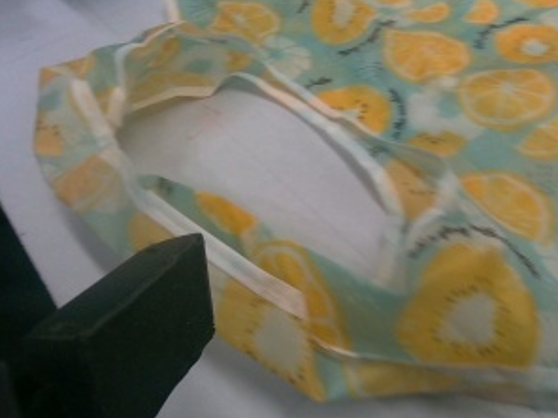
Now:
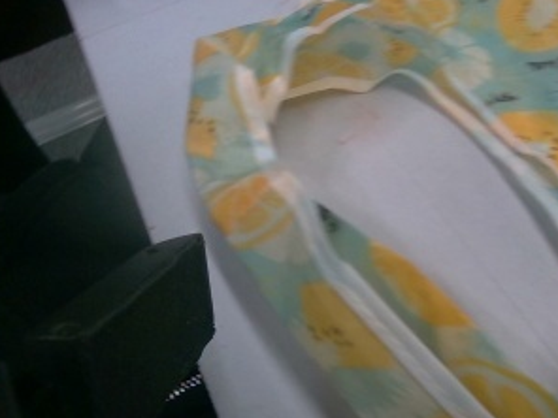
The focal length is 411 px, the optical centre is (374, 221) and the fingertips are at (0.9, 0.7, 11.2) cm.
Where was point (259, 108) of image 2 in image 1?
[98, 110]
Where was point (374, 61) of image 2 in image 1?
[215, 71]
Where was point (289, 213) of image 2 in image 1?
[115, 175]
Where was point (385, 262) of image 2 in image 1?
[207, 204]
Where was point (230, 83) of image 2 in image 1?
[68, 94]
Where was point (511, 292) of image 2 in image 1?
[330, 219]
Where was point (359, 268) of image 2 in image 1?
[184, 210]
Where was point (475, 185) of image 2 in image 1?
[300, 148]
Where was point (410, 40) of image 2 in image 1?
[238, 49]
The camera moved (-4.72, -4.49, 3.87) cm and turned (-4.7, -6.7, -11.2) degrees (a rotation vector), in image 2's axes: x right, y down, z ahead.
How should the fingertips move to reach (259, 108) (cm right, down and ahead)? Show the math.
In image 1: (98, 110)
Lens distortion: small
Corrected for the turn = (98, 110) rotated by (4.7, 6.7, 11.2) degrees = (184, 36)
Shift in x = 184 - 259 = -75 px
Pixels from centre = 184 - 374 = -190 px
Depth = (focal length * move right - pixels from centre * move ahead) / shift = (411 * (-4.72) - (-190) * 3.87) / (-75) = (-1939.92 - (-735.3)) / (-75) = -1204.62 / (-75) = 16.1 cm
Right of the camera = (x - centre x) * depth / focal length = (259 - 374) * 16.1 / 411 = -4.5 cm
Down from the camera = (y - centre y) * depth / focal length = (108 - 221) * 16.1 / 411 = -4.4 cm
From the fingertips = (right, down, depth) - fingertips = (-4.5, -4.4, 16.1) - (0.9, 0.7, 11.2) = (-5.4, -5.1, 4.9) cm
Between the fingers? no
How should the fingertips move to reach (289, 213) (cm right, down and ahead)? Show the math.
In image 1: (115, 175)
Lens distortion: small
Corrected for the turn = (115, 175) rotated by (4.7, 6.7, 11.2) degrees = (190, 102)
Shift in y = 102 - 213 = -111 px
Pixels from centre = 102 - 221 = -119 px
Depth = (focal length * move down - pixels from centre * move ahead) / shift = (411 * (-4.49) - (-119) * 3.87) / (-111) = (-1845.39 - (-460.53)) / (-111) = -1384.86 / (-111) = 12.5 cm
Right of the camera = (x - centre x) * depth / focal length = (289 - 374) * 12.5 / 411 = -2.6 cm
Down from the camera = (y - centre y) * depth / focal length = (213 - 221) * 12.5 / 411 = -0.2 cm
From the fingertips = (right, down, depth) - fingertips = (-2.6, -0.2, 12.5) - (0.9, 0.7, 11.2) = (-3.5, -0.9, 1.3) cm
Between the fingers? maybe
